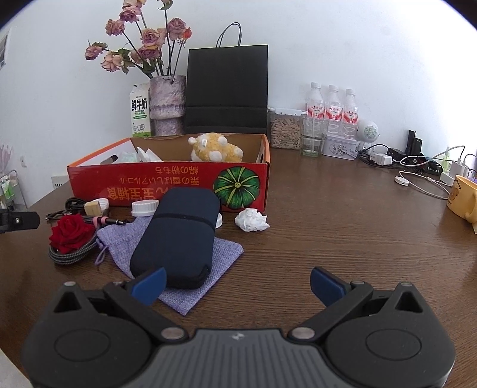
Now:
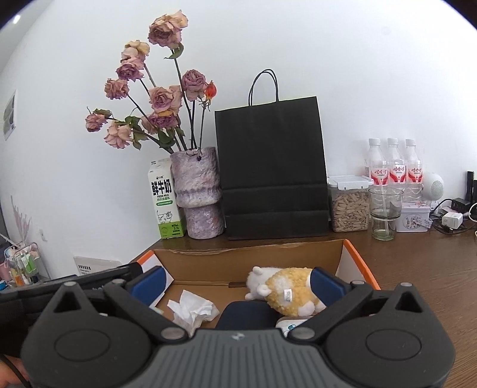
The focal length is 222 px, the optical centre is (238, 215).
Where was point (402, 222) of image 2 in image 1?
[329, 147]
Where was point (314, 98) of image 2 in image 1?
[266, 45]
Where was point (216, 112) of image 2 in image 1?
[190, 50]
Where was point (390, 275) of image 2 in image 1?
[301, 170]
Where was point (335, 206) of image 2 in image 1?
[273, 127]
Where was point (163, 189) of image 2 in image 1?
[140, 105]
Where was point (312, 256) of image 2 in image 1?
[239, 144]
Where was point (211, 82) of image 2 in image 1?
[188, 28]
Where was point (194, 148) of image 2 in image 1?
[169, 74]
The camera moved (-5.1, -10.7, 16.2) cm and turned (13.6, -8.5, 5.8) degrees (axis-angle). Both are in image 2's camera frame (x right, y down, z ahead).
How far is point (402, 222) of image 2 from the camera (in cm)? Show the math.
In image 1: (329, 147)
Lens distortion: too large to triangulate
Depth ≈ 43.0 cm
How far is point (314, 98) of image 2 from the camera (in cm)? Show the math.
In image 1: (266, 45)
Lens distortion: too large to triangulate
Depth ≈ 41.7 cm
